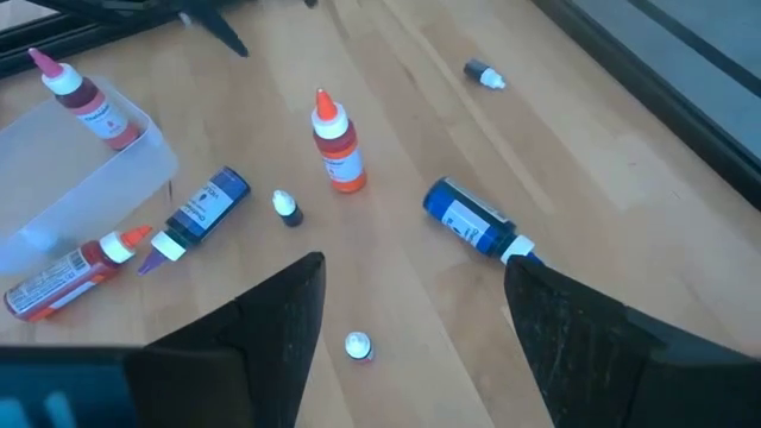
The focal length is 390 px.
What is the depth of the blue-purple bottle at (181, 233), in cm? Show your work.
Real size ~ 12.4 cm
Edges: (141, 274), (239, 175)
Size in pixels = sqrt((239 - 141)**2 + (274 - 175)**2) = 139 px
Depth = focal length * real size / size in pixels = 390 * 12.4 / 139 = 34.8 cm
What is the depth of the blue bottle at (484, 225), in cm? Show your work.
Real size ~ 3.4 cm
Edges: (471, 244), (496, 210)
Size in pixels = sqrt((496 - 471)**2 + (244 - 210)**2) = 42 px
Depth = focal length * real size / size in pixels = 390 * 3.4 / 42 = 31.6 cm
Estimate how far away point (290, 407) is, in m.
0.081
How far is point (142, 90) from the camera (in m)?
0.482
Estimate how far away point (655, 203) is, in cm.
34.1
